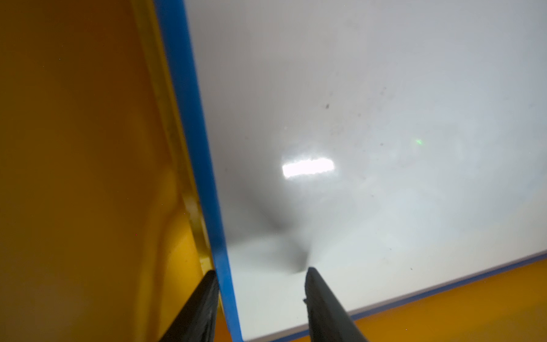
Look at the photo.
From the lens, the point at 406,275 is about 129 mm away.
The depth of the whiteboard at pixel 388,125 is 69 mm.
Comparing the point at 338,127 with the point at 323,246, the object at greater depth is the point at 323,246.
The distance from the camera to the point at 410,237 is 104 mm.
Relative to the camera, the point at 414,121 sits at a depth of 71 mm.
